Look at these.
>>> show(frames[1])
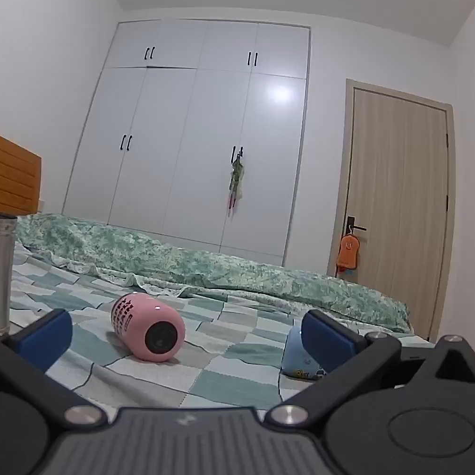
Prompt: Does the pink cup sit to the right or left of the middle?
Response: left

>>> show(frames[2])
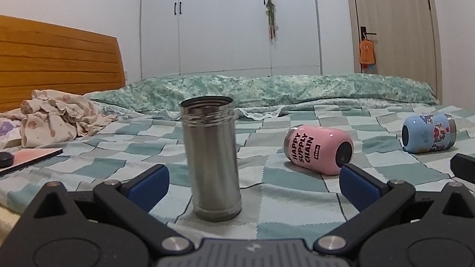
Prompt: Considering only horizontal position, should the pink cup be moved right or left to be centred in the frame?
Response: left

